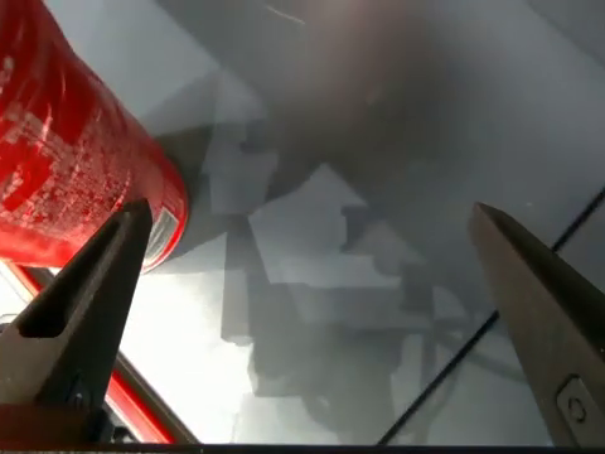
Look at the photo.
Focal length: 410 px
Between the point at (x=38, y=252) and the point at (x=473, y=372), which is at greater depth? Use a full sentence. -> In this photo, of the point at (x=38, y=252) and the point at (x=473, y=372), the more distant one is the point at (x=473, y=372).
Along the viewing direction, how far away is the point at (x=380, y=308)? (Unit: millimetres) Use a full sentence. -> The z-distance from the camera to the point at (x=380, y=308) is 210 mm.
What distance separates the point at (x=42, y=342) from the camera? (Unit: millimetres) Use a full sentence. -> The depth of the point at (x=42, y=342) is 70 mm.
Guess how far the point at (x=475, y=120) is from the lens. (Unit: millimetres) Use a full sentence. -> The point at (x=475, y=120) appears at a camera distance of 238 mm.
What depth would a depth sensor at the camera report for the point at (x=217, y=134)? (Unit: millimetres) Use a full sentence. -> The distance between the lens and the point at (x=217, y=134) is 219 mm.
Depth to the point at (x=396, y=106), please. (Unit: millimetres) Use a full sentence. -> In camera coordinates, the point at (x=396, y=106) has a depth of 234 mm.
